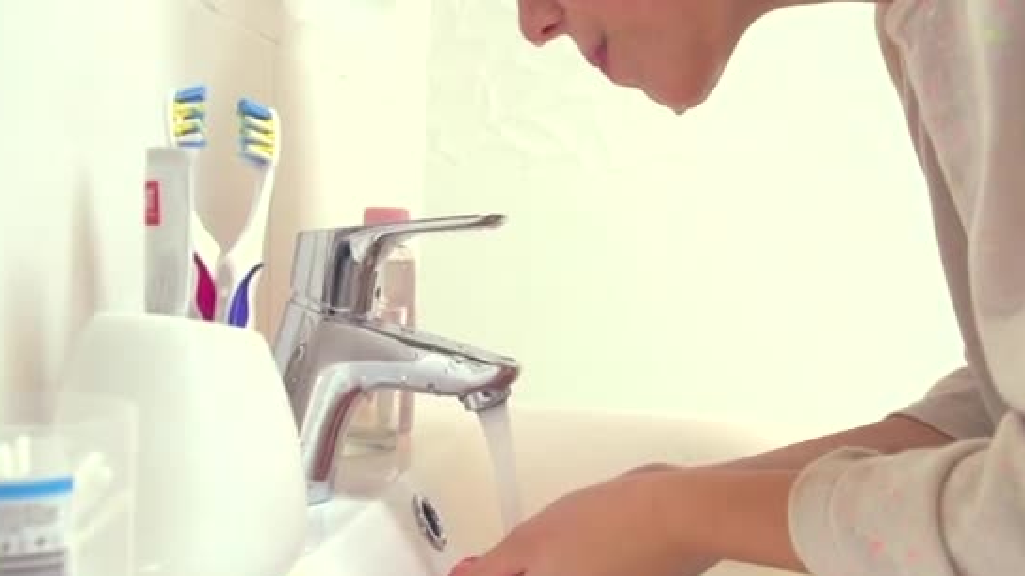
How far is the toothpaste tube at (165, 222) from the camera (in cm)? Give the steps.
Edges: (169, 147), (169, 316)
Actual size ≈ 6.4 cm
Size in pixels = 316 - 147 = 169 px
Focal length ≈ 1120 px
Depth = focal length · actual size / size in pixels = 1120 · 6.4 / 169 = 42.4 cm
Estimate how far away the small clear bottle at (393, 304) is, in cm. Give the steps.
Edges: (396, 206), (379, 448)
Actual size ≈ 14.3 cm
Size in pixels = √((396 - 379)² + (448 - 206)²) = 243 px
Depth = focal length · actual size / size in pixels = 1120 · 14.3 / 243 = 65.9 cm
